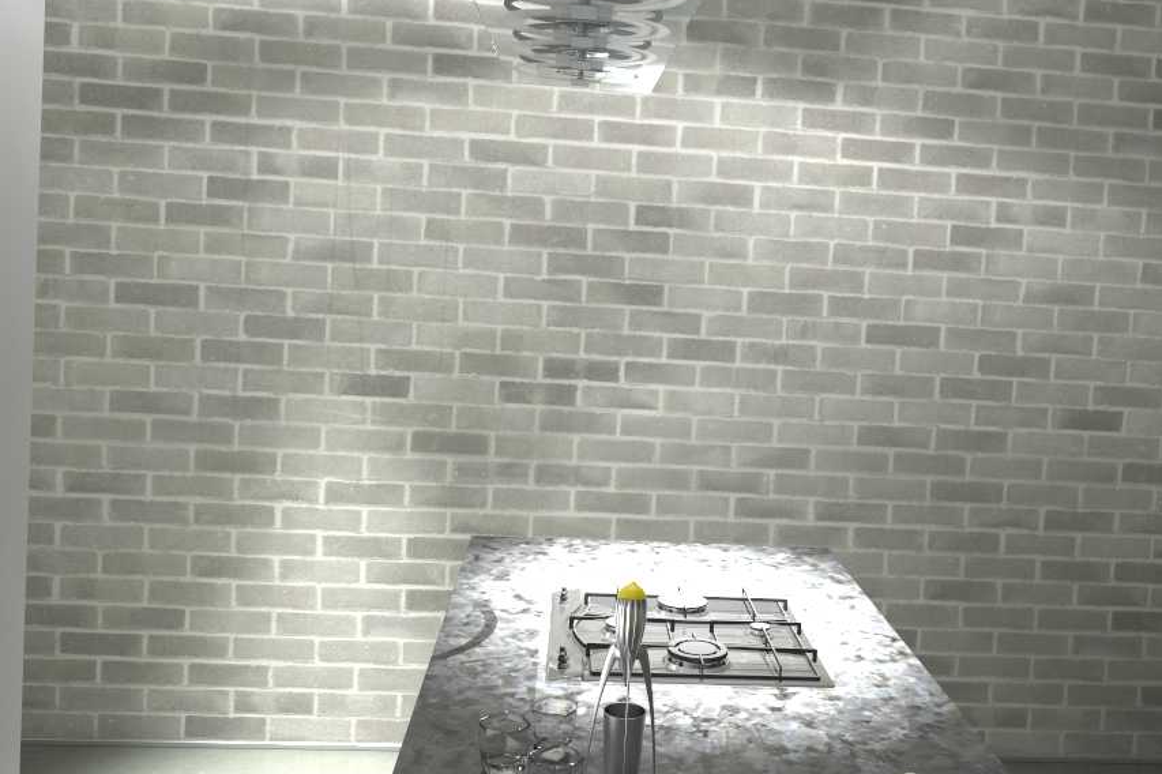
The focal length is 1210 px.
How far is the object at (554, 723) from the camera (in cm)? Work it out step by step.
Edges: (554, 696), (554, 746)
Actual size ≈ 7.2 cm
Size in pixels = 746 - 696 = 50 px
Depth = focal length · actual size / size in pixels = 1210 · 7.2 / 50 = 174.2 cm
